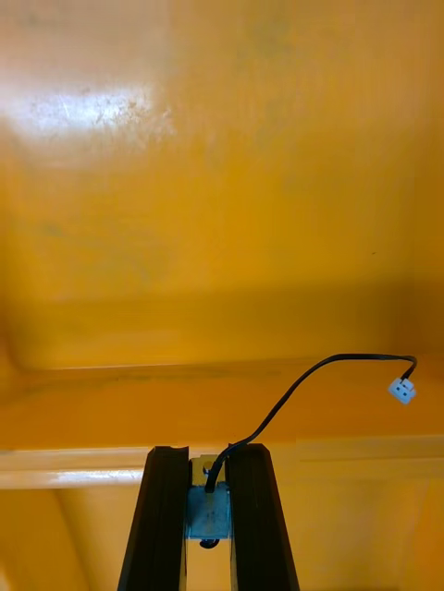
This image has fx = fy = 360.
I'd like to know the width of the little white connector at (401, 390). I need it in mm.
14 millimetres
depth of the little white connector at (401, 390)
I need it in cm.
21.5 centimetres
